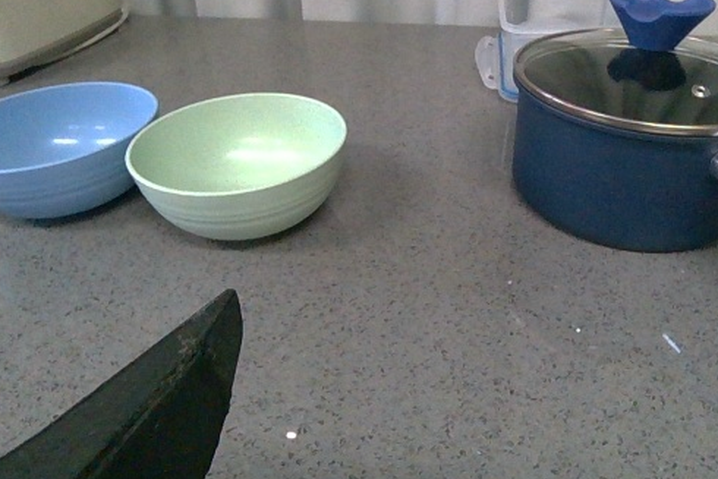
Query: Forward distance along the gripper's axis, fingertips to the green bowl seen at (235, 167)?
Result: Approx. 29.7 centimeters
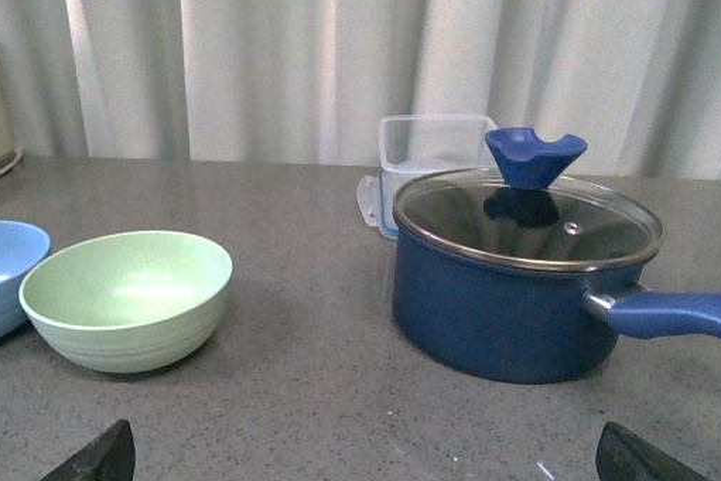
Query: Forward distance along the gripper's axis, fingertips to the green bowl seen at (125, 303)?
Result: Approx. 29.7 centimeters
